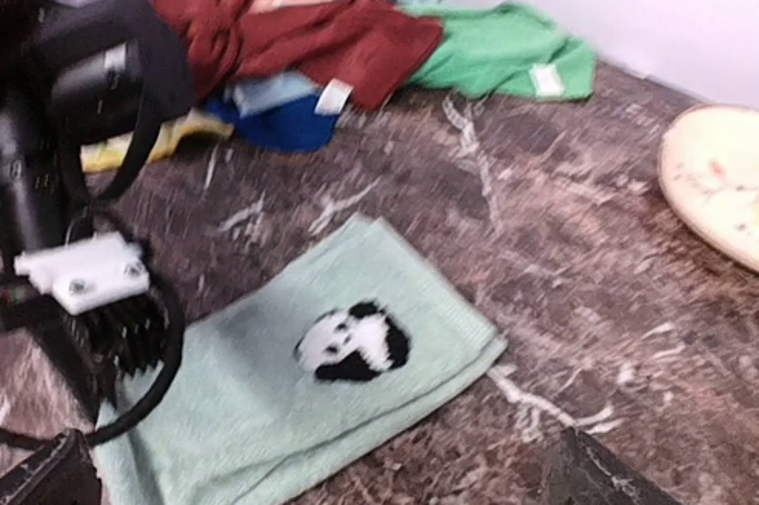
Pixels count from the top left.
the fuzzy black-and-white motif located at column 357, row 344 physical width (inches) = 2
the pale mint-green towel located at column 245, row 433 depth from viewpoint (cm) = 26
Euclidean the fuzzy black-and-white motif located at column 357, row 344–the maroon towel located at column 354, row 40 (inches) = 11
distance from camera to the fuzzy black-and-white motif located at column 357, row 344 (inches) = 11
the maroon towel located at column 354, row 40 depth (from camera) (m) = 0.47
